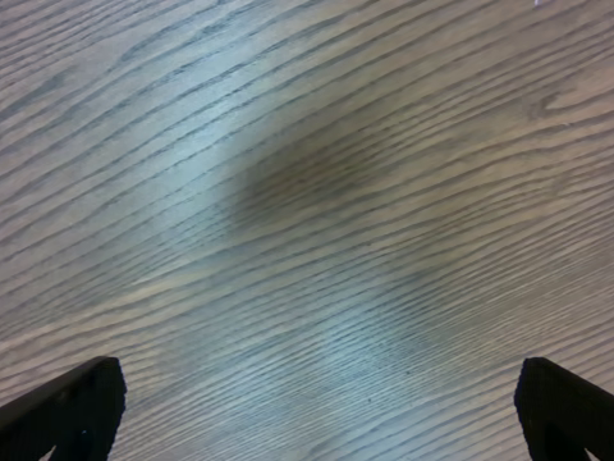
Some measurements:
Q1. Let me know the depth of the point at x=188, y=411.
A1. About 28.1 centimeters.

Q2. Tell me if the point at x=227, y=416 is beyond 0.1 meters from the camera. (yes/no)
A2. Yes.

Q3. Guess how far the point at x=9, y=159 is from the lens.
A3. About 22.6 centimeters.

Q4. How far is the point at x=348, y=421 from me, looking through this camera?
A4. About 29.5 centimeters.

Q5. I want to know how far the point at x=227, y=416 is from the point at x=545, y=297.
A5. About 23.2 centimeters.

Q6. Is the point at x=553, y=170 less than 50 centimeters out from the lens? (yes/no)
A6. Yes.

